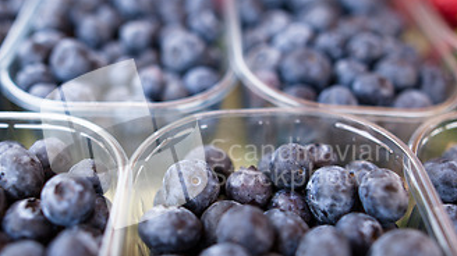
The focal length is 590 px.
Please compare the clear plastic container @ (411, 35) and the pile of blueberry @ (123, 32) and say which is nearer to the camera.
The pile of blueberry.
